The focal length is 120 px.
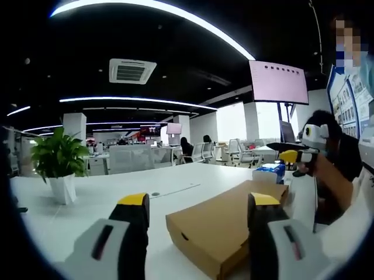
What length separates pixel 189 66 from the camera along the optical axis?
2.620 m

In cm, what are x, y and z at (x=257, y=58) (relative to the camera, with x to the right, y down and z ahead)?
(138.7, -190.3, 205.2)

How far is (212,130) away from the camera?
19.221ft

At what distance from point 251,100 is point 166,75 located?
3.593 metres

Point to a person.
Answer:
(342, 157)

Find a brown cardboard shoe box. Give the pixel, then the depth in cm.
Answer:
[225, 224], 17.3 cm

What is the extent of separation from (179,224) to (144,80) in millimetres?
3033

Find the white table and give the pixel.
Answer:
(117, 195)

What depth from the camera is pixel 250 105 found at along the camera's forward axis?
4.663 metres

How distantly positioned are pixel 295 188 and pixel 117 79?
323.7cm

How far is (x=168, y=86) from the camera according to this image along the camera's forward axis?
3454mm

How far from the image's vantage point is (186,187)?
611 millimetres

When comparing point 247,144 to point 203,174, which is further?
point 247,144

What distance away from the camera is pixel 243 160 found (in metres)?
2.817

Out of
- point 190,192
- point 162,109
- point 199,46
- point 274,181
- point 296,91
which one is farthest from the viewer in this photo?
point 162,109

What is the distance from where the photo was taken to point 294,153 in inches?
8.43

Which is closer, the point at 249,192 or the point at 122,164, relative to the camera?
the point at 249,192

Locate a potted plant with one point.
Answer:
(58,160)

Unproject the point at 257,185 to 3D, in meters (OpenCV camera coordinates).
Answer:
(0.185, 0.134, 0.322)

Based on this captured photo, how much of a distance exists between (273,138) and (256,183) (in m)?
4.563

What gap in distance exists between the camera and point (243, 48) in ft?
5.372

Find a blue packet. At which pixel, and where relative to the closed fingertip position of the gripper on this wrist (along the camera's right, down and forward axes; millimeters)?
(270, 168), offset (267, 47, 250)
